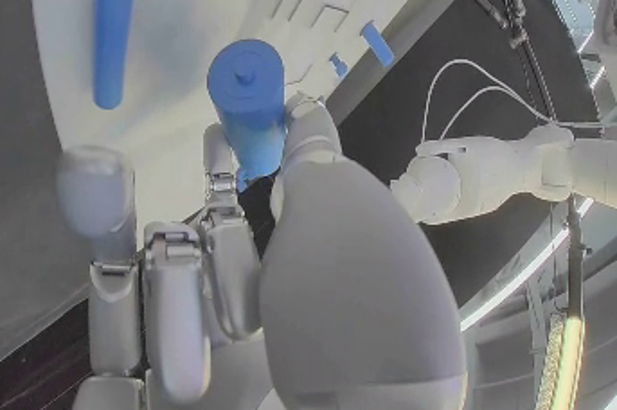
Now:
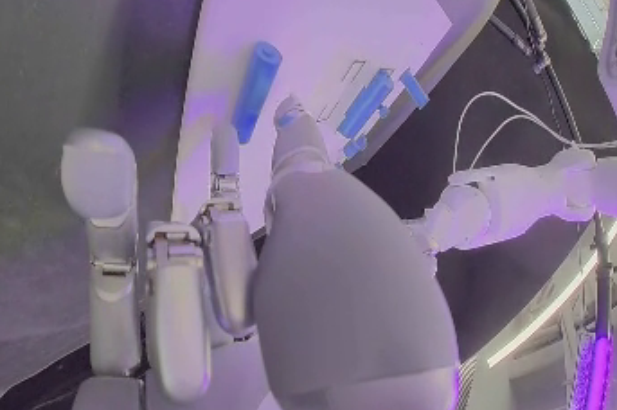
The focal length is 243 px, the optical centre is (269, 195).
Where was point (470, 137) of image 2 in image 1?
[441, 105]
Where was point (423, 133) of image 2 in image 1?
[391, 100]
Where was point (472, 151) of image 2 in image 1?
[442, 120]
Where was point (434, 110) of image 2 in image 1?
[403, 76]
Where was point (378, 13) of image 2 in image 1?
out of view
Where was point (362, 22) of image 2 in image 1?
out of view
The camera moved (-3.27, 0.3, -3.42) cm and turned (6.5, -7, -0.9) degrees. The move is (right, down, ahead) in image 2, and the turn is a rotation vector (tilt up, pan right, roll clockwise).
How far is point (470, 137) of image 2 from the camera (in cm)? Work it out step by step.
Same point in image 1: (441, 105)
Lens distortion: too large to triangulate
Depth ≈ 62.3 cm
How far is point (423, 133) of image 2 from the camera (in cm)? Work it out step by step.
Same point in image 1: (391, 100)
Lens distortion: too large to triangulate
Depth ≈ 74.9 cm
